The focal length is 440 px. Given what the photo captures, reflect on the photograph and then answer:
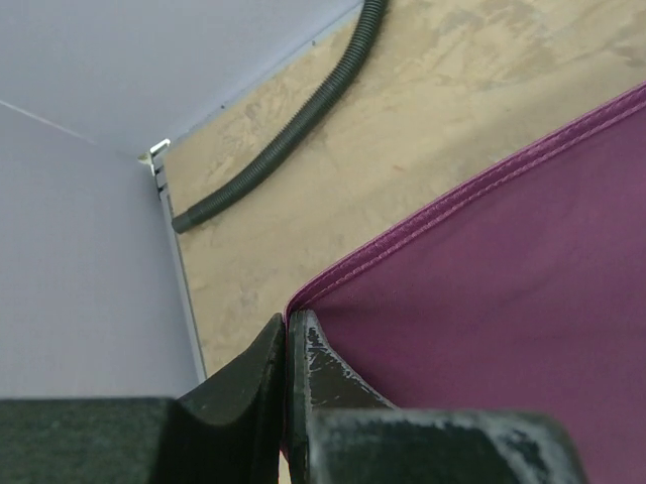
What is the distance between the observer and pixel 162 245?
57.5cm

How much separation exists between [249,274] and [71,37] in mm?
300

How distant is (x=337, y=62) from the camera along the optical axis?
47.1 centimetres

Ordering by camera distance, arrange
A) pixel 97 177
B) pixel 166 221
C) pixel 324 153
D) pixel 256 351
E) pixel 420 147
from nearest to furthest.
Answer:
pixel 256 351, pixel 420 147, pixel 324 153, pixel 97 177, pixel 166 221

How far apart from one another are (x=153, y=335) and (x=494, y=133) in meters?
0.415

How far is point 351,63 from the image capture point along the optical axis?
44.1 cm

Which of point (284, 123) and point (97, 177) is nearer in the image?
point (284, 123)

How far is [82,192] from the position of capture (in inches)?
20.03

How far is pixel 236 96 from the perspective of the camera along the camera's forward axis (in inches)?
21.15

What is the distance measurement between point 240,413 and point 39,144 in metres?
0.542

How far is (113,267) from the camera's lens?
0.494 m

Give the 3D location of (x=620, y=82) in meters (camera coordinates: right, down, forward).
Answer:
(0.231, -0.124, 0.337)

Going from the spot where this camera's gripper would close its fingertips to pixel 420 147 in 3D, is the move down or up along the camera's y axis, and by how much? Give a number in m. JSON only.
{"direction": "up", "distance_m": 0.114}

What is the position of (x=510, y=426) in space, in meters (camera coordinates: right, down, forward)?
(0.015, 0.015, 0.034)

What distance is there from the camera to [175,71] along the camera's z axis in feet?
1.655

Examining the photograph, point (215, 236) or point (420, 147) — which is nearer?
point (420, 147)

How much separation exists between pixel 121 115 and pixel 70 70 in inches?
3.33

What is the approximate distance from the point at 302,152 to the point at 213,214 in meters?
0.126

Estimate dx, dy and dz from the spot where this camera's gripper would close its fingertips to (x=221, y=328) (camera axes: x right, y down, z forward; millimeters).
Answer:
(-103, 69, 328)

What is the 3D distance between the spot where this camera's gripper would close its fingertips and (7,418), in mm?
117

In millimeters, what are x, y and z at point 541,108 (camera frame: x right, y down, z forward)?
(182, -111, 362)

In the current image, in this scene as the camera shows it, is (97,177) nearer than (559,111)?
No

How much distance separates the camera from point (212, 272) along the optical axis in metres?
0.498

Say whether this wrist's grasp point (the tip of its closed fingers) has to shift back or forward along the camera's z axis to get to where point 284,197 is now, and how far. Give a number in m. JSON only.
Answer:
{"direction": "forward", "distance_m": 0.322}

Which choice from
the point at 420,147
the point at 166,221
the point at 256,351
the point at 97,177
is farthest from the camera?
the point at 166,221

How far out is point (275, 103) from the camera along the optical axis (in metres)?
0.503

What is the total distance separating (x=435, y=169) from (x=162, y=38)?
0.321 m
